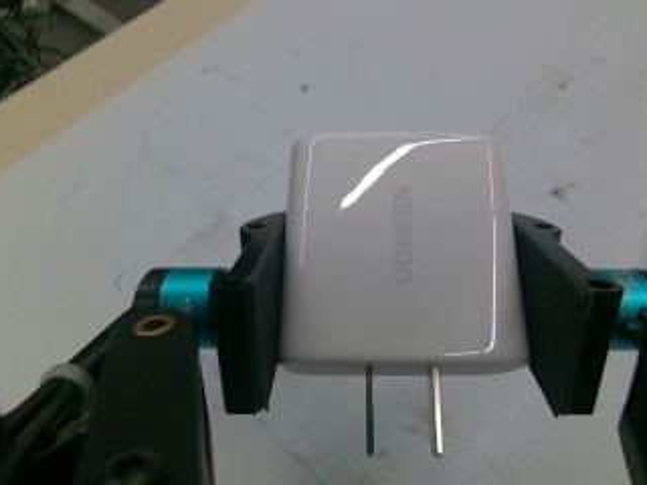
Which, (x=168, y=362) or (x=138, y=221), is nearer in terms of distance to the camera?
(x=168, y=362)

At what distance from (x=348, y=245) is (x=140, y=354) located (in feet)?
0.149

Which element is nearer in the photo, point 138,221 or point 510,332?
point 510,332

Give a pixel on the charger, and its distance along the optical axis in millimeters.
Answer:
[393, 251], 92 millimeters

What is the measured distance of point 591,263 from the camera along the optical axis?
188 millimetres

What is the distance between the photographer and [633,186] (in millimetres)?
204

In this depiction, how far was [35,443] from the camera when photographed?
63 mm

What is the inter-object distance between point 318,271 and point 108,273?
16.5cm

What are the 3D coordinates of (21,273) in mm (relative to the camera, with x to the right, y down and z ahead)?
(-150, 16, 229)

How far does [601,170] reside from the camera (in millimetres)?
211

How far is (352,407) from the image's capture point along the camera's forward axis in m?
0.174

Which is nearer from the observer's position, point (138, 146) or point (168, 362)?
point (168, 362)

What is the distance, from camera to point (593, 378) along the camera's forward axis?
0.072m

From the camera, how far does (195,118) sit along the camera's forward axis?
0.266m

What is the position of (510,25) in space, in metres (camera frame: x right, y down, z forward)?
(0.119, -0.139, 0.270)

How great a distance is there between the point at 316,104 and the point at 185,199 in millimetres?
93

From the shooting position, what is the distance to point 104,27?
1382mm

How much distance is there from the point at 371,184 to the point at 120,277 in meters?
0.165
